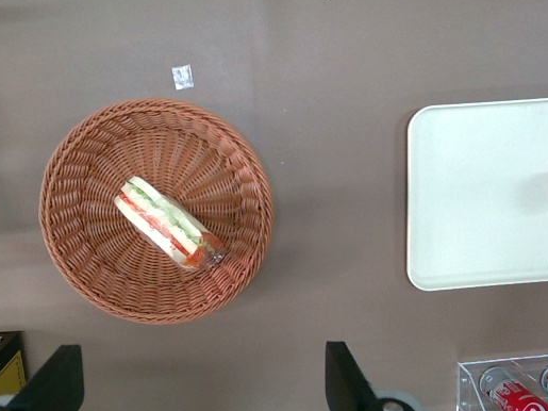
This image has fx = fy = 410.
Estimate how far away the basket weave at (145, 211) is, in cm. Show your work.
Physical size ≈ 29.5 cm
Endpoints: (39, 211), (272, 211)
Apparent size = 272 - 39 = 233 px
Depth = focal length * physical size / apparent size = 410 * 29.5 / 233 = 51.9 cm
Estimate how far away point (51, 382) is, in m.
0.121
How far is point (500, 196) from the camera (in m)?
0.587
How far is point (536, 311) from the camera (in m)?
0.621
